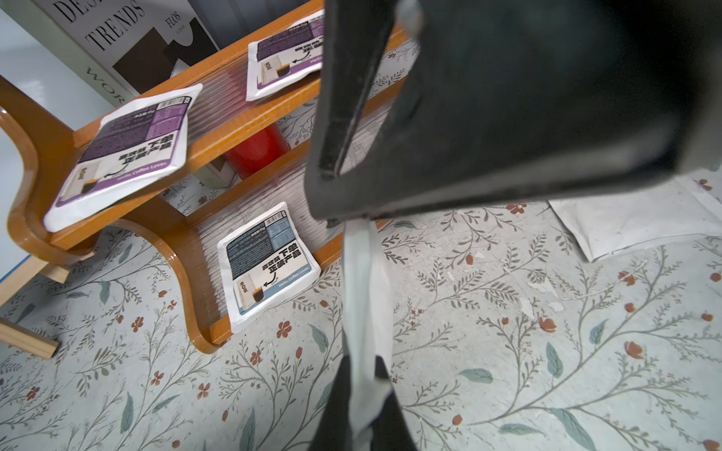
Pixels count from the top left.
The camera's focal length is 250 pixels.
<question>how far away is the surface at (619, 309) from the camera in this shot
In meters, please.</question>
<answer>about 0.210 m</answer>
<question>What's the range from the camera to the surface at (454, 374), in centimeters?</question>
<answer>about 21.4 cm</answer>
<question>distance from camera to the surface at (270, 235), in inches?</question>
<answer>about 11.4 in</answer>
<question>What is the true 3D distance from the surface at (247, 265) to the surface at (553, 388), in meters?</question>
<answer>about 0.294 m</answer>
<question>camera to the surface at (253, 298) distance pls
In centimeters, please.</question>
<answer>about 25.1 cm</answer>
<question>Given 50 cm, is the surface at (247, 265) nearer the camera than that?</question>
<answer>yep</answer>
